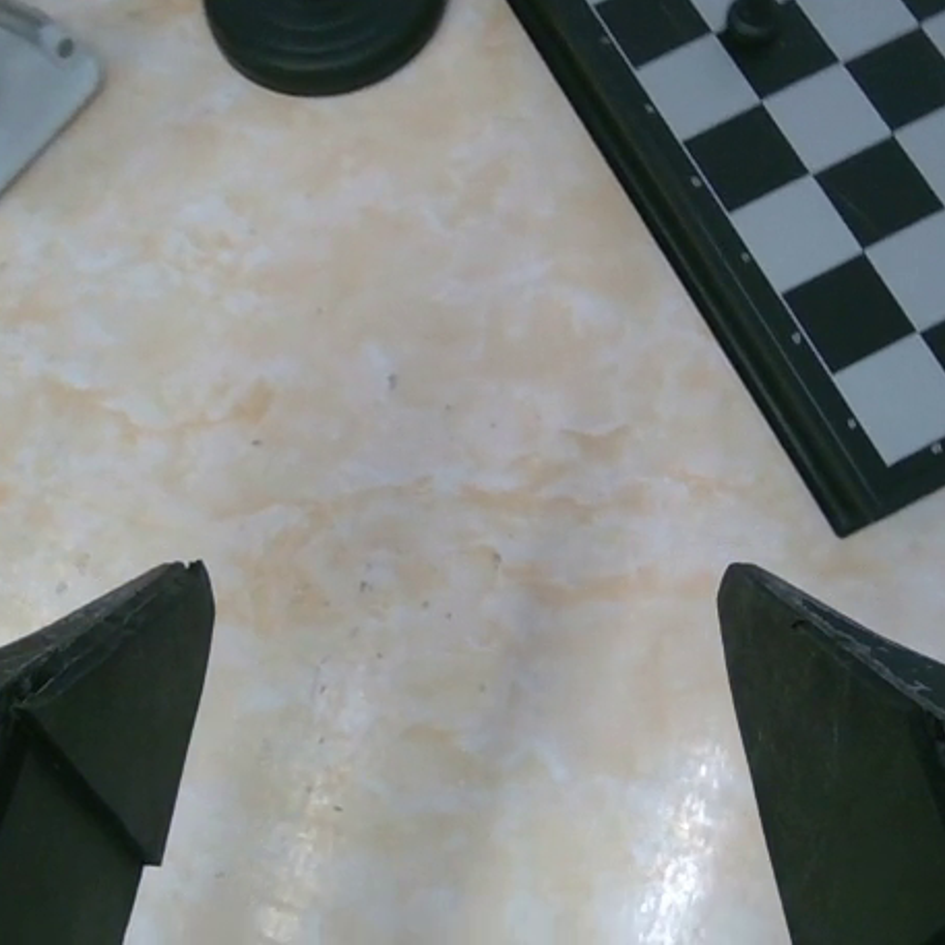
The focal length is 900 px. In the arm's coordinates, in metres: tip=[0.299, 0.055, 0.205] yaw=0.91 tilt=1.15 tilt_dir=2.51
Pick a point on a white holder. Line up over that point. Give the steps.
White holder: at (15, 87)
Spot straight below the gripper: (501, 654)
Gap right in the picture ≈ -0.217 m
Gap up in the picture ≈ 0.249 m
Picture right, in the arm's axes = (cos(yaw), sin(yaw)) = (cos(0.91), sin(0.91)) = (0.614, 0.790)
Picture up, in the arm's axes = (-sin(yaw), cos(yaw)) = (-0.790, 0.614)
Move = gap right × picture right + gap up × picture up = -0.217 × (0.614, 0.790) + 0.249 × (-0.790, 0.614) = (-0.330, -0.019) m
Goal = tip + move = (0.299, 0.055) + (-0.330, -0.019) = (-0.031, 0.036) m
Length of the move = √((-0.330)² + (-0.019)²) = 0.331 m
Lined up before the move (within 0.02 m)? 0.331 ≥ 0.02, so no
